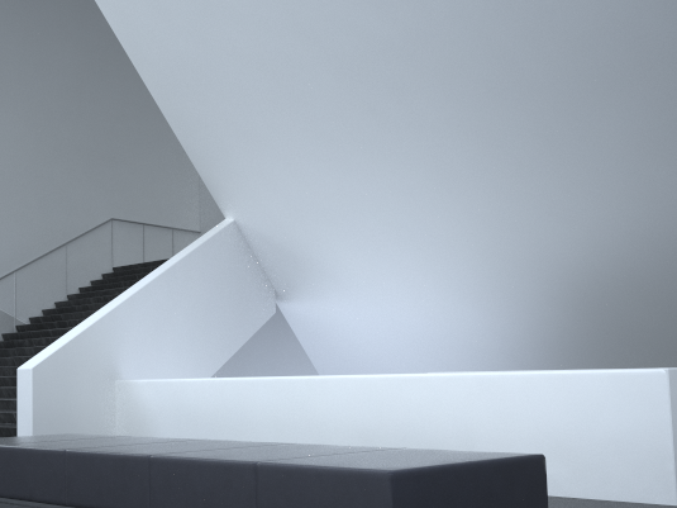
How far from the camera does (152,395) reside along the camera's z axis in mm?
14312

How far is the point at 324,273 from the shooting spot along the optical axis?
18262 mm

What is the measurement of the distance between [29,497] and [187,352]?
310 inches

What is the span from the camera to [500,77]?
11.7 metres

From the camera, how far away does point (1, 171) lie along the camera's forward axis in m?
22.0

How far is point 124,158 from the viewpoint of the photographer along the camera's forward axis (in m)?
25.5

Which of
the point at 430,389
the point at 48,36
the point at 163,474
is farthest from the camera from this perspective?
the point at 48,36

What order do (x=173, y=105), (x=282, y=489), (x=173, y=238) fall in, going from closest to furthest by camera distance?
(x=282, y=489)
(x=173, y=105)
(x=173, y=238)

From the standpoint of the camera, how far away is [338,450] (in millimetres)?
8059

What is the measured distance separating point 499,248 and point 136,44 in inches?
232

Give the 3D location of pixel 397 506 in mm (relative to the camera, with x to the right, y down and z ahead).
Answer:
(329, 1409, 6341)

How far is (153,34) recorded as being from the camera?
50.1 feet

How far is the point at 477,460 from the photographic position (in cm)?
695

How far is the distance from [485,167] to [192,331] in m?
6.00

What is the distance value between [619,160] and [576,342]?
4.15 meters

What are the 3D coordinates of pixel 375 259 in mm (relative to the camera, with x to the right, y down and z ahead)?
(535, 74, 16741)

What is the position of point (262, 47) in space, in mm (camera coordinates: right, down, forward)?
(-945, -2560, 13875)

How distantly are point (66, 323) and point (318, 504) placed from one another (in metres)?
14.8

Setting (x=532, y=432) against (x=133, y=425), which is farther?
(x=133, y=425)

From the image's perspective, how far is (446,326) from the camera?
1714 cm

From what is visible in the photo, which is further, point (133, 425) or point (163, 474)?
point (133, 425)

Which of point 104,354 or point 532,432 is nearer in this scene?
point 532,432

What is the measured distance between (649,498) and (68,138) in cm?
1730
